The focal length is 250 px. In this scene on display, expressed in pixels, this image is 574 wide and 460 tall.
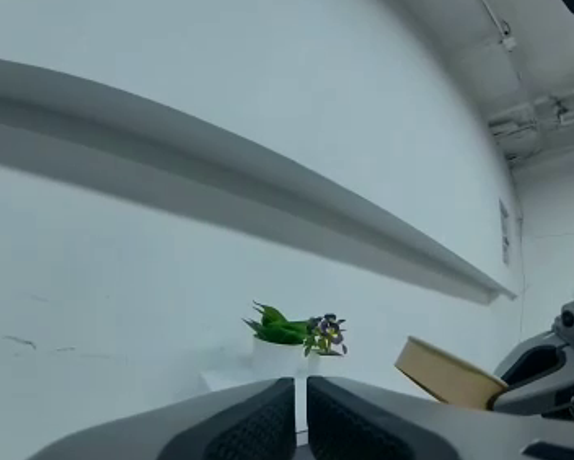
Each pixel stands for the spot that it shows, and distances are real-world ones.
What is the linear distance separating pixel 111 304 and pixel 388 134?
3.124ft

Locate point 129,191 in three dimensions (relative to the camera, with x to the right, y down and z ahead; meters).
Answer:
(-0.348, -0.091, 0.501)

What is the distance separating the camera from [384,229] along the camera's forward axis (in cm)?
87.0

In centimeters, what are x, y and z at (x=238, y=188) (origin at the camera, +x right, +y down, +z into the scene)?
(-12.6, -11.0, 64.2)

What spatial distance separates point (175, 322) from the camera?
50.7 cm

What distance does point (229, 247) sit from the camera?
60.3cm

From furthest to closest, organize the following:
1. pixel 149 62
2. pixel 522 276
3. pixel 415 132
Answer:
pixel 522 276
pixel 415 132
pixel 149 62

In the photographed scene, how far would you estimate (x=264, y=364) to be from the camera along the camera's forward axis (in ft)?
1.461

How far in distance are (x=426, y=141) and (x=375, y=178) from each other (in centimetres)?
51.8

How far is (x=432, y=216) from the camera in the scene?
905 mm

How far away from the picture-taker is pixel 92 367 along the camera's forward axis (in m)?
0.394

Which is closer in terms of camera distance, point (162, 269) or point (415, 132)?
point (162, 269)

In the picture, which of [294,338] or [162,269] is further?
[162,269]

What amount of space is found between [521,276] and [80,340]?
3499 mm

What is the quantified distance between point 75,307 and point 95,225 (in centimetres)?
17.4

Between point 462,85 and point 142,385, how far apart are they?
8.984 ft

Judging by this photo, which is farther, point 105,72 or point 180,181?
point 180,181

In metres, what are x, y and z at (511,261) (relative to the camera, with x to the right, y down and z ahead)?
(2.134, 0.247, 1.820)

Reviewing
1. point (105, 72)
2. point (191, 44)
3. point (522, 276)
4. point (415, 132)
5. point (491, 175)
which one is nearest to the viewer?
point (105, 72)

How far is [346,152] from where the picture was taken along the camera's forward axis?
666 mm

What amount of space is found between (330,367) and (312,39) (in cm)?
93.7

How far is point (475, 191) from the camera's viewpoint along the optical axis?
1.331 m

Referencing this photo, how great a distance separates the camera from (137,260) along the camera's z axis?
489mm
